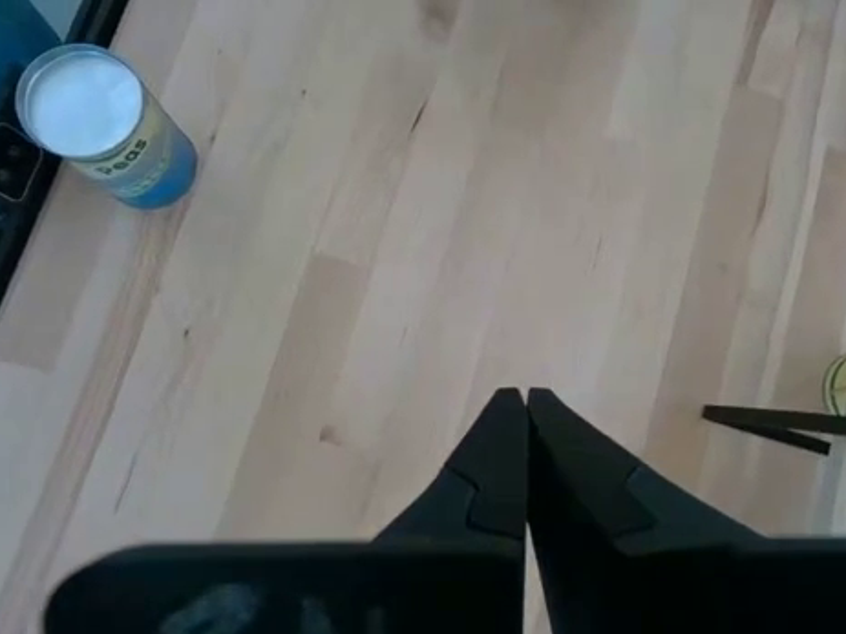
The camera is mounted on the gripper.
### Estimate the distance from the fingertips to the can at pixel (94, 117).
352 mm

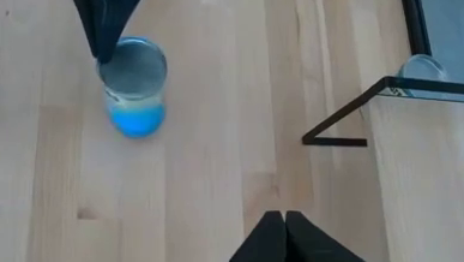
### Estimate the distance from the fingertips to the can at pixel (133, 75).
314 mm

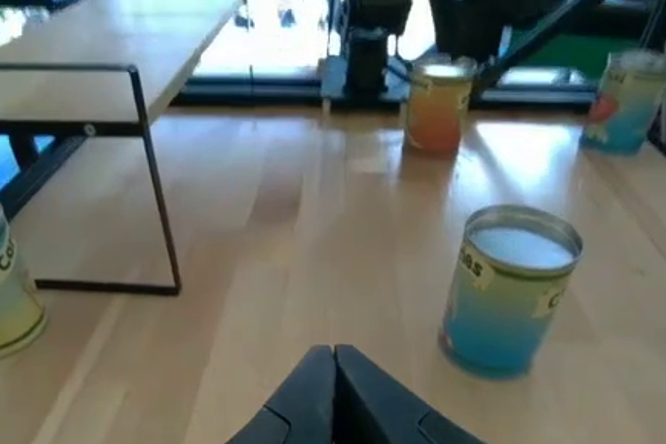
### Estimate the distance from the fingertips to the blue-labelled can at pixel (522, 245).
236 mm

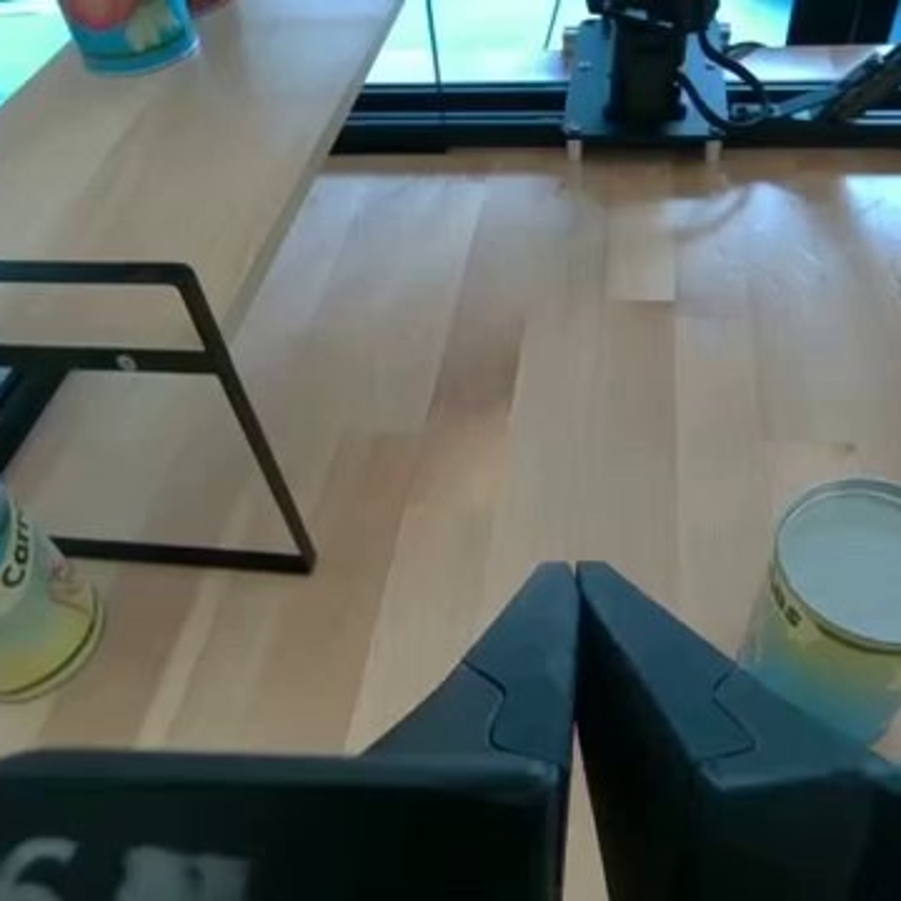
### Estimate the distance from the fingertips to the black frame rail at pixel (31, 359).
280 mm

